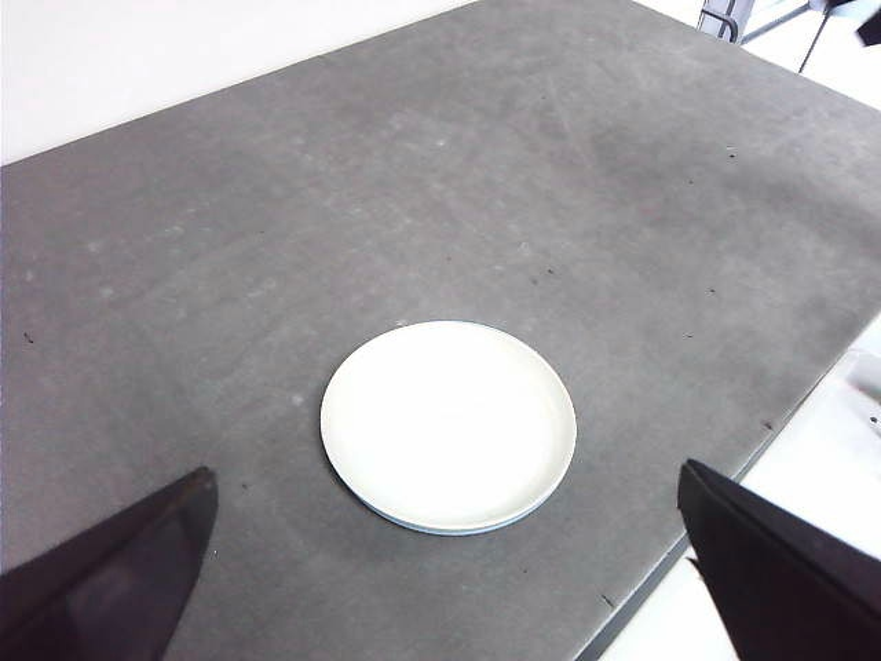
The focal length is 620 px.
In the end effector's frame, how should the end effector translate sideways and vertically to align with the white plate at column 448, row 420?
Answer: 0.4 centimeters to the left, then 18.1 centimeters down
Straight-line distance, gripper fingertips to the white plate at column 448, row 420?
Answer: roughly 40.0 centimeters
